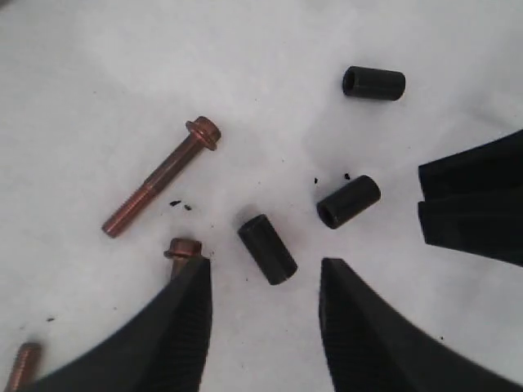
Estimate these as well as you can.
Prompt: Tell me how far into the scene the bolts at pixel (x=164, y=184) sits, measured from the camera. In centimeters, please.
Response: From the lens, the bolts at pixel (x=164, y=184) is about 20.0 cm away.

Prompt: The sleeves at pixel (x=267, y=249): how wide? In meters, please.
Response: Side to side, the width of the sleeves at pixel (x=267, y=249) is about 0.017 m.

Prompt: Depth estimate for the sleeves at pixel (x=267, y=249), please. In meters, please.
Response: The sleeves at pixel (x=267, y=249) lies at roughly 0.208 m from the camera.

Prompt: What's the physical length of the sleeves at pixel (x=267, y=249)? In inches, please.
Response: The maximum extent of the sleeves at pixel (x=267, y=249) is roughly 1.4 in.

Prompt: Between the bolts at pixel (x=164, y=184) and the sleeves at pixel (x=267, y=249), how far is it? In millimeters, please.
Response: The Euclidean distance from the sleeves at pixel (x=267, y=249) to the bolts at pixel (x=164, y=184) measures 62 mm.

